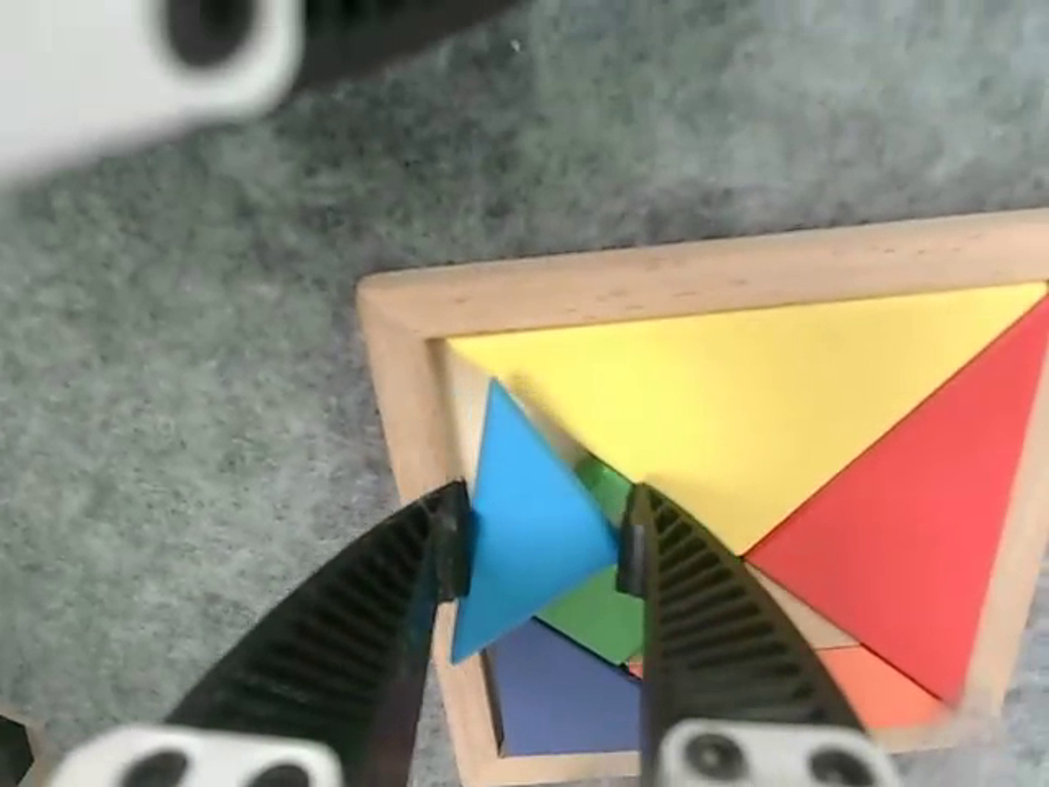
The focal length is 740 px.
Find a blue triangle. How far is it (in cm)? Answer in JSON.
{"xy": [544, 533], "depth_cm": 12.1}
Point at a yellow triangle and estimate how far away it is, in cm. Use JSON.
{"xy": [738, 410], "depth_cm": 12.9}
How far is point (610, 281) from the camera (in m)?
0.12
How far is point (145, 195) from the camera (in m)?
0.12
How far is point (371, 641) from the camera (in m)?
0.09
